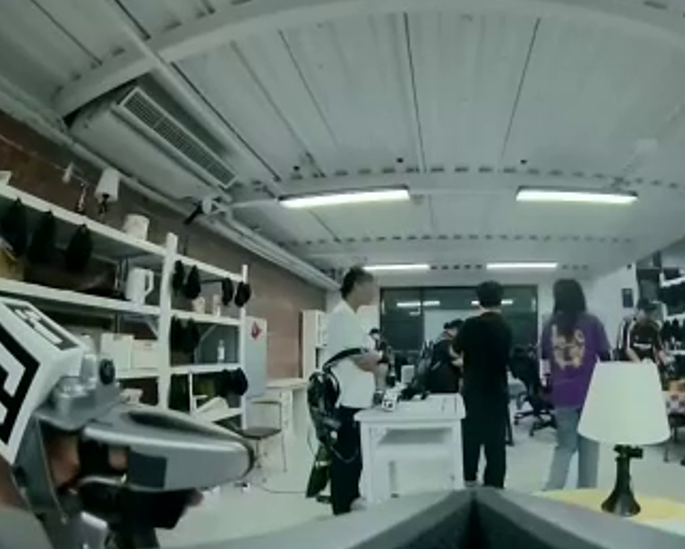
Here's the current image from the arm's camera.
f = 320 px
Prompt: Where along the depth axis is the spot at x=235, y=304, counting from the camera? Use m.
Response: 3.39

Prompt: i need the depth for the spot at x=504, y=415
Use m.
Response: 1.91

Prompt: Tell me how far into the scene the spot at x=374, y=174 sits, measured from the camera. Use m.
Response: 3.46

Prompt: What is the distance between the camera and the spot at x=331, y=169? Use m.
Response: 3.48

Prompt: how far is the spot at x=387, y=483 from the spot at x=314, y=67 in real life
Use m.
Response: 3.03

